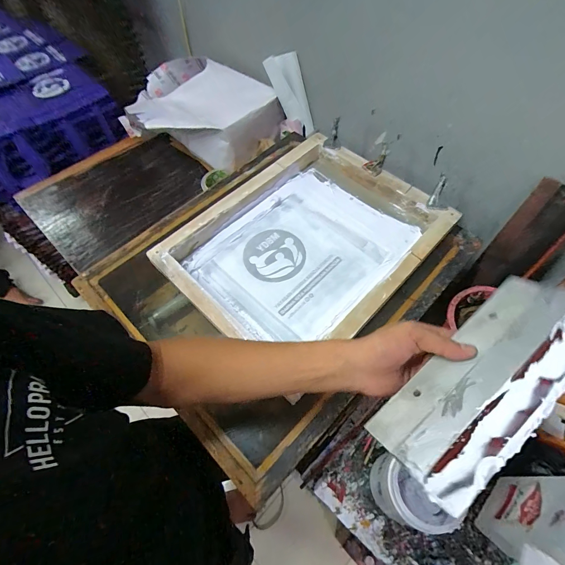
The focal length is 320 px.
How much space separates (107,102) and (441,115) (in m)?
1.014

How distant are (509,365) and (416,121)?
58.1 centimetres

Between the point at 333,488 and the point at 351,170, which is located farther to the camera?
the point at 351,170

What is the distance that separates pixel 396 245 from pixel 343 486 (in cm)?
43.7

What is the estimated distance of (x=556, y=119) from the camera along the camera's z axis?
0.562 metres

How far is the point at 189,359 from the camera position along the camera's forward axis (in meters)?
0.358

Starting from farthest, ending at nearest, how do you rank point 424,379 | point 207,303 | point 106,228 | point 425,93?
point 106,228 > point 425,93 > point 207,303 > point 424,379

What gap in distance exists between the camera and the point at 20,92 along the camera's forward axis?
1059 millimetres

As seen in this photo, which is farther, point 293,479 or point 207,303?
point 293,479

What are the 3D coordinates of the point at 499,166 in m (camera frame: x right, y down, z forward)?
(0.430, -0.231, 0.639)

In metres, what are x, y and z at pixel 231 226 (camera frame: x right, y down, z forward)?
(-0.102, -0.111, 0.646)

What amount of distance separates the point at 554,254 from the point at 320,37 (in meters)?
0.703

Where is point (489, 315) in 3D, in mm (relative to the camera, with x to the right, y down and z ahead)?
(228, 37, 354)

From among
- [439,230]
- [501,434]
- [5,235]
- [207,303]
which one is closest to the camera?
[501,434]

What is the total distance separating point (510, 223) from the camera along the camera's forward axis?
24.34 inches

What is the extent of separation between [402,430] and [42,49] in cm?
167.8

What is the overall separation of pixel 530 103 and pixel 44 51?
153.7 centimetres

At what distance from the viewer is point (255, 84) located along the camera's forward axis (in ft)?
3.097

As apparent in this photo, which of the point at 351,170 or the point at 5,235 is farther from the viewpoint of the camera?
the point at 5,235

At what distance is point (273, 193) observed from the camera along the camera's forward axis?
0.685 meters

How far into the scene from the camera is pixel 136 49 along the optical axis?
3.456 ft

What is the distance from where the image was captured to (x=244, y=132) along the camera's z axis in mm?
856

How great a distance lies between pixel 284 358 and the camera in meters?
0.357
